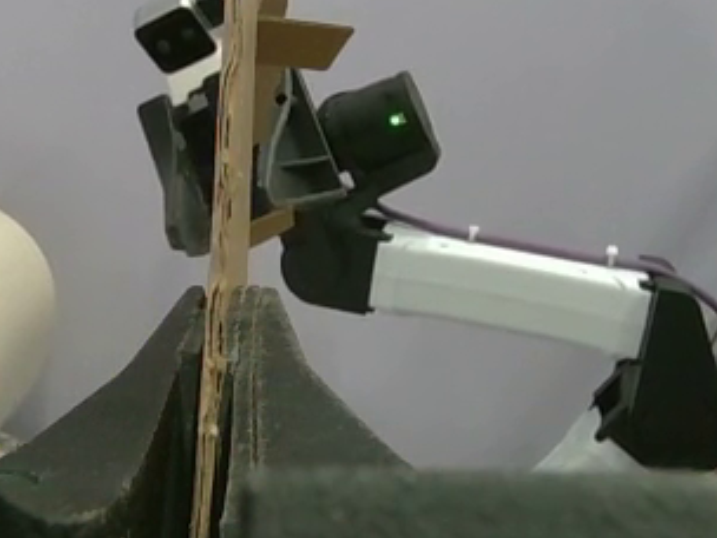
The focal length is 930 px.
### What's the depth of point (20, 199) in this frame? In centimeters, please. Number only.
89.4

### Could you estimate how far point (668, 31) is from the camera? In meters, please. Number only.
0.871

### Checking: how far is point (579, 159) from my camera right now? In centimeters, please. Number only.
90.9

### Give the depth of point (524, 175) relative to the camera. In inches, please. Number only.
35.9

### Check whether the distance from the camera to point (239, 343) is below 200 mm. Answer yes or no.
yes

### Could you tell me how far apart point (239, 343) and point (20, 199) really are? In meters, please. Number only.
0.847

